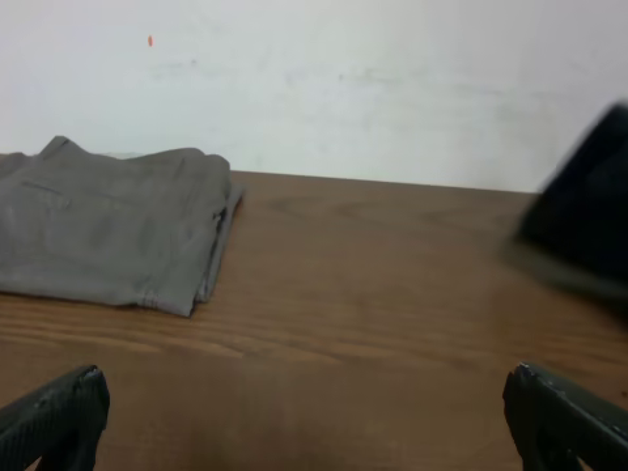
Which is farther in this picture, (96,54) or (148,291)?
(96,54)

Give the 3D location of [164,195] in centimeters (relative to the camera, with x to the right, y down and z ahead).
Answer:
(-16.3, -4.3, 46.0)

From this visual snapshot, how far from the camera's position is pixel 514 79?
1.782ft

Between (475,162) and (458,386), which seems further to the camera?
(475,162)

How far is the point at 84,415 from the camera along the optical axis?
3.33 inches

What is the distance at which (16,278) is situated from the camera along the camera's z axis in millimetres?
340

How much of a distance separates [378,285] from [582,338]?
180 millimetres

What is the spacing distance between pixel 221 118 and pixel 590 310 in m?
0.474

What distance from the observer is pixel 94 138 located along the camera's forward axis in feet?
1.889

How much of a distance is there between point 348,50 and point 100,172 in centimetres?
33.2

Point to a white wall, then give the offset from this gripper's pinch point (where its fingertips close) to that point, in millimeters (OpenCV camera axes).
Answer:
[343, 79], offset (39, -232, 443)

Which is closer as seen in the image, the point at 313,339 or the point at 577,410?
the point at 577,410

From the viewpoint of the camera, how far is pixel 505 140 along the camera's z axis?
0.586 meters

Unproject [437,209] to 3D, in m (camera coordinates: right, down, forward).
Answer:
(0.161, -0.033, 0.556)

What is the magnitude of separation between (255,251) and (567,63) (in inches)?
17.87

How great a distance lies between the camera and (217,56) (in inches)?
20.52

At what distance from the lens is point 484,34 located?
515 mm

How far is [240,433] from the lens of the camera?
0.866 ft
